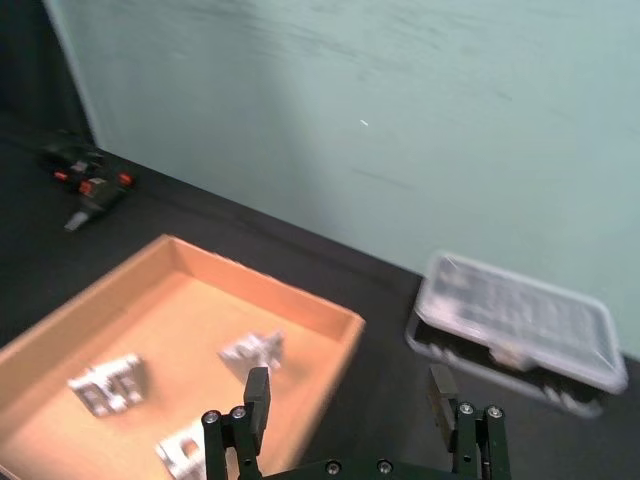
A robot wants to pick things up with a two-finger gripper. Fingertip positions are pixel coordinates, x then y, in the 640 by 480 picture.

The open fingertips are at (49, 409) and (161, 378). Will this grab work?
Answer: Yes

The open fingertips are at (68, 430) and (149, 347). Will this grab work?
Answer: Yes

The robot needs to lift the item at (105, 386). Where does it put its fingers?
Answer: [[71, 396], [141, 384]]

